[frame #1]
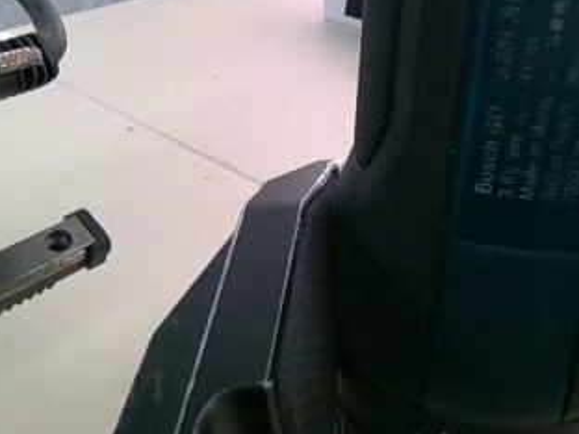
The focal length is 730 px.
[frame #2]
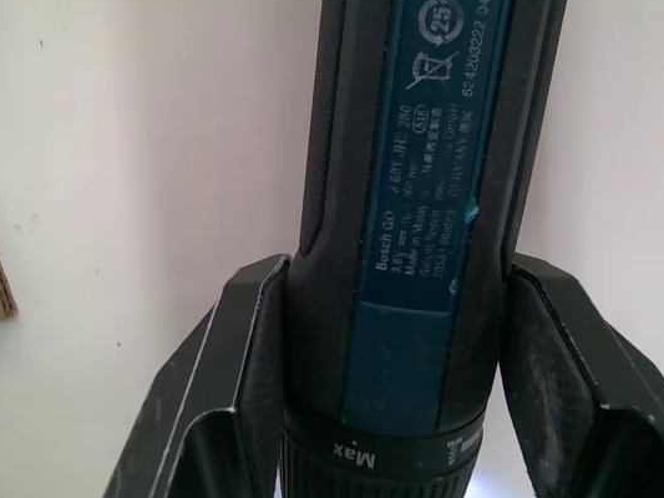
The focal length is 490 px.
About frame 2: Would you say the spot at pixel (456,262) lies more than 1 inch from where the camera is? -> yep
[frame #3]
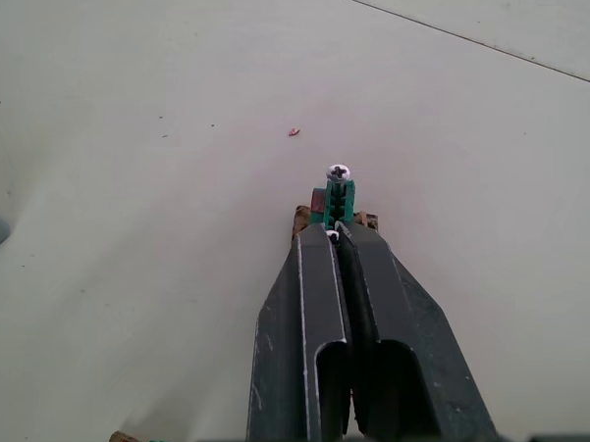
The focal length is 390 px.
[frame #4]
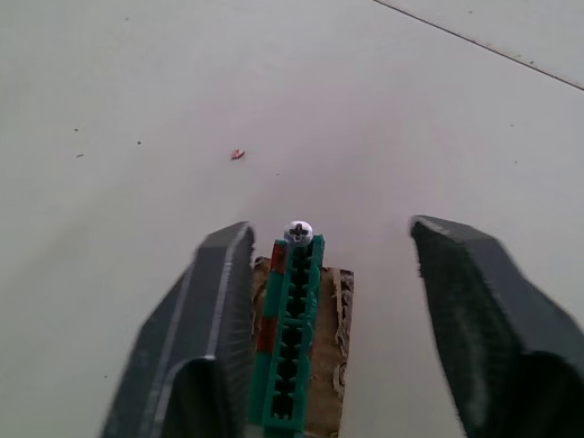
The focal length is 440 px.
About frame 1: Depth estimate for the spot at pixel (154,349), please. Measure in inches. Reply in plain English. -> It's 2.6 inches away.
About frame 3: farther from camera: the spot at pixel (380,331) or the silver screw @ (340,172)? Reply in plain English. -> Farther: the silver screw @ (340,172)
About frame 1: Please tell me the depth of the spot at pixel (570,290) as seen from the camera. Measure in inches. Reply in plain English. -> Around 2.8 inches.
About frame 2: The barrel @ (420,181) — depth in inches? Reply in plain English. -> About 2.7 inches.
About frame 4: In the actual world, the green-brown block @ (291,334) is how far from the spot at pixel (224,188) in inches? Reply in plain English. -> approx 2.0 inches
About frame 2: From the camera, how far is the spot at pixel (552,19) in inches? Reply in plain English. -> The spot at pixel (552,19) sits about 2.6 inches away.
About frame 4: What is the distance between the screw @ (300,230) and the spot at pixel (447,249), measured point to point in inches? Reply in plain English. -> They're about 1.4 inches apart.
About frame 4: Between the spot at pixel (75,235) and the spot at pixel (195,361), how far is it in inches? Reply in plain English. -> It comes to 3.2 inches.
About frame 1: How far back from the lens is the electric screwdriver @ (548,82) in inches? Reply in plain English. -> Roughly 2.4 inches from the viewpoint.
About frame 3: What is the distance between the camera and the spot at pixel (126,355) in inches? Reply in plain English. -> Close to 4.2 inches.
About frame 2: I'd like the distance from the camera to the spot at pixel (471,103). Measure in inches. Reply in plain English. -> Approximately 2.5 inches.
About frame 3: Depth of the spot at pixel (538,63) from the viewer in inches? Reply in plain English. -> Somewhere near 6.5 inches.
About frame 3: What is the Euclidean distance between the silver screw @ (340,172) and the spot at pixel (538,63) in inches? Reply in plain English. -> It's about 4.7 inches.
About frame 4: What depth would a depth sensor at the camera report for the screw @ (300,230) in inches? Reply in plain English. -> About 4.2 inches.
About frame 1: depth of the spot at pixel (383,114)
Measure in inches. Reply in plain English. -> Depth: 2.8 inches.
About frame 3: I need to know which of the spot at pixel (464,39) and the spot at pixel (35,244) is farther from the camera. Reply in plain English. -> The spot at pixel (464,39).
